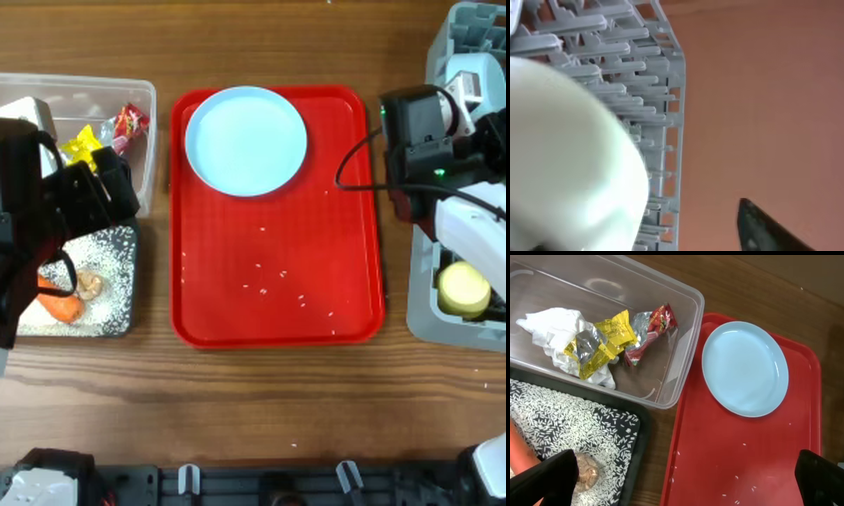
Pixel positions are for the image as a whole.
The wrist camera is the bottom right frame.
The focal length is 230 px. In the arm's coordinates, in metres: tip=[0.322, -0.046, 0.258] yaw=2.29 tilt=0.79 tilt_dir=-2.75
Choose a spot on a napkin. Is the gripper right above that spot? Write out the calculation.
Napkin: pixel (553, 328)
Where the gripper would land: (631, 449)
Error right in the image ≈ -0.125 m
Error up in the image ≈ 0.163 m
Image right, in the arm's axes = (cos(yaw), sin(yaw)) = (cos(2.29), sin(2.29)) = (-0.659, 0.752)
Image up, in the arm's axes = (-sin(yaw), cos(yaw)) = (-0.752, -0.659)
Move = error right × image right + error up × image up = -0.125 × (-0.659, 0.752) + 0.163 × (-0.752, -0.659) = (-0.040, -0.201) m
Goal = tip + move = (0.322, -0.046) + (-0.040, -0.201) = (0.282, -0.247) m
Distance to move = √((-0.040)² + (-0.201)²) = 0.205 m
Lined up (within 0.02 m)? 0.205 ≥ 0.02, so no
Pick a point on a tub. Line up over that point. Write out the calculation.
Tub: pixel (688, 325)
Where the gripper would land: (631, 449)
Error right in the image ≈ 0.066 m
Error up in the image ≈ 0.189 m
Image right, in the arm's axes = (cos(yaw), sin(yaw)) = (cos(2.29), sin(2.29)) = (-0.659, 0.752)
Image up, in the arm's axes = (-sin(yaw), cos(yaw)) = (-0.752, -0.659)
Move = error right × image right + error up × image up = 0.066 × (-0.659, 0.752) + 0.189 × (-0.752, -0.659) = (-0.186, -0.075) m
Goal = tip + move = (0.322, -0.046) + (-0.186, -0.075) = (0.136, -0.121) m
Distance to move = √((-0.186)² + (-0.075)²) = 0.201 m
Already lined up (within 0.02 m)? 0.201 ≥ 0.02, so no
